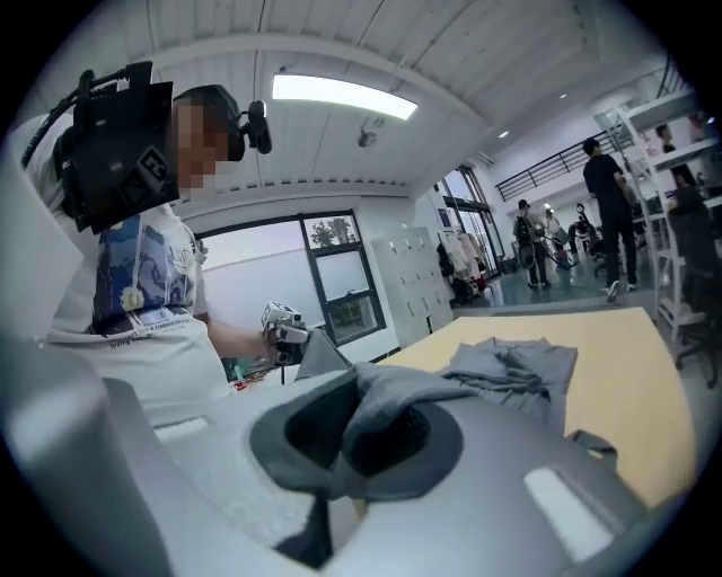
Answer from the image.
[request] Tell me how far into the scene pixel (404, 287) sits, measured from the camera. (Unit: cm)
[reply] Estimated at 230.4 centimetres.
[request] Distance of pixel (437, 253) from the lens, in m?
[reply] Pixel (437, 253) sits about 3.164 metres away.
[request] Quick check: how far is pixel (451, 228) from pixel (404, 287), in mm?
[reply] Around 2488 millimetres.
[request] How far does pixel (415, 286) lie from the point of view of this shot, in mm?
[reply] Its depth is about 2381 millimetres.
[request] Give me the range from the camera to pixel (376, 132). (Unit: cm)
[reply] Estimated at 163.7 centimetres.
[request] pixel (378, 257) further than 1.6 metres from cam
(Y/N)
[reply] Y
